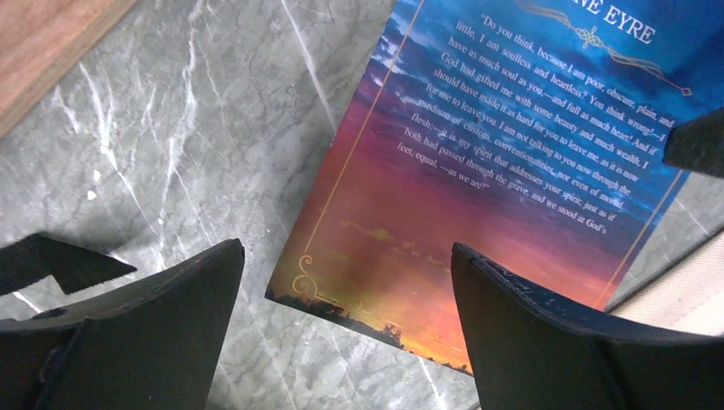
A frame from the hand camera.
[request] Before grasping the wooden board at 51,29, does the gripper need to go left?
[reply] Yep
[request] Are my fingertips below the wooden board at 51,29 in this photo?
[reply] Yep.
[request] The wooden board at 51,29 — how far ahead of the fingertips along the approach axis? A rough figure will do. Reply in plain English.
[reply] The axial distance from the jaws to the wooden board at 51,29 is 7 cm.
